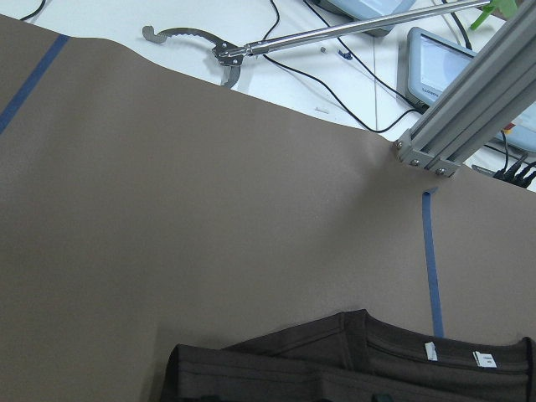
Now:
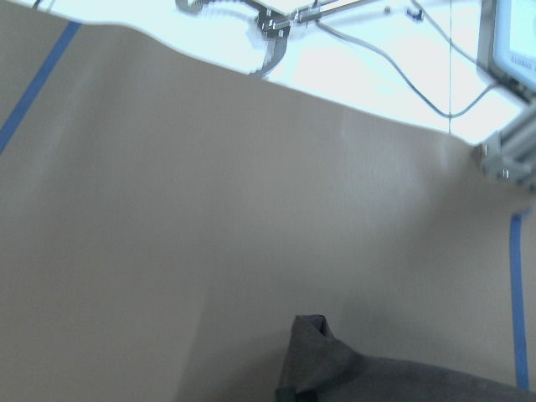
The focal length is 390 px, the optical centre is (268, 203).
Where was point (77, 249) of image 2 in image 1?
[99, 171]
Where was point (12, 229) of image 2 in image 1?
[42, 155]
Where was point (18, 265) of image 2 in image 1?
[51, 182]
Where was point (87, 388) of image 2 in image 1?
[117, 272]
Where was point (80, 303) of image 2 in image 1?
[106, 211]
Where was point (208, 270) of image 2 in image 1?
[209, 190]
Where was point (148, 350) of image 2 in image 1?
[165, 246]
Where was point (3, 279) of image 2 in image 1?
[39, 191]
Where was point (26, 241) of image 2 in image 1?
[55, 164]
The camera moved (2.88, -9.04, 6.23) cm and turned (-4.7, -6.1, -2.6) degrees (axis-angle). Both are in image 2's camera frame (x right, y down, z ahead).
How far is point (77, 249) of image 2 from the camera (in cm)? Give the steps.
In image 1: (99, 171)
Lens distortion: small
With the camera's turn undone = (99, 171) rotated by (4.7, 6.1, 2.6) degrees = (147, 134)
Shift in y = 134 - 249 = -115 px
Pixels from centre = 134 - 203 = -69 px
Depth = (focal length * move down - pixels from centre * move ahead) / shift = (390 * (-9.04) - (-69) * 6.23) / (-115) = (-3525.6 - (-429.87)) / (-115) = -3095.73 / (-115) = 26.9 cm
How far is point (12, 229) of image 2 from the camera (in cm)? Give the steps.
In image 1: (42, 155)
Lens distortion: small
With the camera's turn undone = (42, 155) rotated by (4.7, 6.1, 2.6) degrees = (95, 117)
Shift in y = 117 - 229 = -112 px
Pixels from centre = 117 - 203 = -86 px
Depth = (focal length * move down - pixels from centre * move ahead) / shift = (390 * (-9.04) - (-86) * 6.23) / (-112) = (-3525.6 - (-535.78)) / (-112) = -2989.82 / (-112) = 26.7 cm
